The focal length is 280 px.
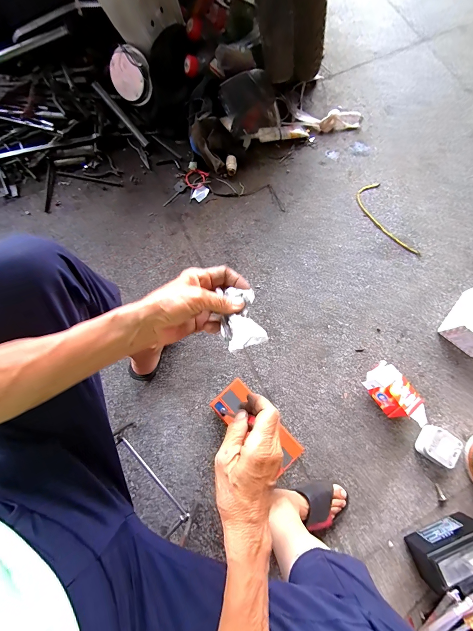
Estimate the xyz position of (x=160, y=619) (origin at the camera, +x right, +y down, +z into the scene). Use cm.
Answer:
(-8.6, 34.4, 31.2)

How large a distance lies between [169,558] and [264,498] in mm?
188

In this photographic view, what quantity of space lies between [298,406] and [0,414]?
0.585 meters

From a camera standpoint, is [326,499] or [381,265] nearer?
[326,499]

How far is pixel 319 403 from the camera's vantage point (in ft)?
2.275

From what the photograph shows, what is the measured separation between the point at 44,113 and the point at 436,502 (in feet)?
4.614

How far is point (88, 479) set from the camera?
1.170ft

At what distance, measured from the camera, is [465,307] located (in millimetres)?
717

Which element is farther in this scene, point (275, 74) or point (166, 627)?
point (275, 74)

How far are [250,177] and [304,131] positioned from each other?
0.829 feet

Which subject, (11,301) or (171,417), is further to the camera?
(171,417)

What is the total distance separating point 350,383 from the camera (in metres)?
0.707

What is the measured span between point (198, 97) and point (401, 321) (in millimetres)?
837

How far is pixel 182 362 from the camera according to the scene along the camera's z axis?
27.89 inches

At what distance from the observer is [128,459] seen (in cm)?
64.6

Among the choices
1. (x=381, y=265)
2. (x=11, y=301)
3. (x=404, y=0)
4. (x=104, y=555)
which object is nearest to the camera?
(x=11, y=301)

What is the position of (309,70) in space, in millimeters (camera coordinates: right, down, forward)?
(202, -681, 768)

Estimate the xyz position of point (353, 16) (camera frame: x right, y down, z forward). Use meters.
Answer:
(0.443, -1.127, 1.044)

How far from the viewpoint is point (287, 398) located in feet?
2.278

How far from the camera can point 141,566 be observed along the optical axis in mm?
347

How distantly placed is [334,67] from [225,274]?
1.088m

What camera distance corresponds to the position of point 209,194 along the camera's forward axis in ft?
2.699

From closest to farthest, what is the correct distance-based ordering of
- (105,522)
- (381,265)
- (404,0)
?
(105,522)
(381,265)
(404,0)
